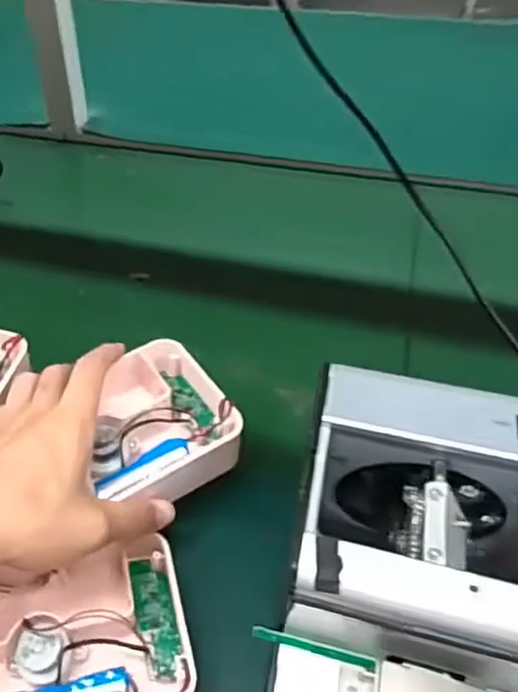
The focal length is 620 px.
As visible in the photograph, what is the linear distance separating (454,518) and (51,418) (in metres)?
0.217

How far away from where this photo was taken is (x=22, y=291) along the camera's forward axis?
1.943 feet

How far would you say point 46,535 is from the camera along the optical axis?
0.303 m

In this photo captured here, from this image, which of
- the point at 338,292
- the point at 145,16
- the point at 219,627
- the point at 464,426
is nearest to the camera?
the point at 464,426

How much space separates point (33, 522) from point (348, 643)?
0.539ft

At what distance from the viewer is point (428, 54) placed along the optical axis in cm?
91.9

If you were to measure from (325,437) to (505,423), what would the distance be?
0.084 metres

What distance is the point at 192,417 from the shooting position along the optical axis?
426 mm

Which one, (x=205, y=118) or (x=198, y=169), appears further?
(x=205, y=118)

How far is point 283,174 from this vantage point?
2.259ft

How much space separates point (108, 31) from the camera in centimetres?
86.4

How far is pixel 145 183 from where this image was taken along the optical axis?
713 mm

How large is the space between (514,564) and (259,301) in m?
0.398

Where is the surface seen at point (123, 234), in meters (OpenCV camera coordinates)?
(-0.165, -0.134, 0.727)

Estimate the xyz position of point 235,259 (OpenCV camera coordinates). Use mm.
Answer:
(-31, -99, 709)

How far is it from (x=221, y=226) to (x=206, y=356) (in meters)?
0.209

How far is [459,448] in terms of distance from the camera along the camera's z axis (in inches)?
12.71

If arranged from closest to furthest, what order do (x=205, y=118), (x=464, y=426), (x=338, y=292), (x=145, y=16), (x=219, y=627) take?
(x=464, y=426), (x=219, y=627), (x=338, y=292), (x=145, y=16), (x=205, y=118)

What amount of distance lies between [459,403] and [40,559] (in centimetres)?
22.4

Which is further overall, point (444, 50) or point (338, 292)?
point (444, 50)

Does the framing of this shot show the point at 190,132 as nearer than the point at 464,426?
No

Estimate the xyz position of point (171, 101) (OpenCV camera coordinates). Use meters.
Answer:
(-0.140, -0.380, 0.948)

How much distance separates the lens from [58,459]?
32.2 centimetres
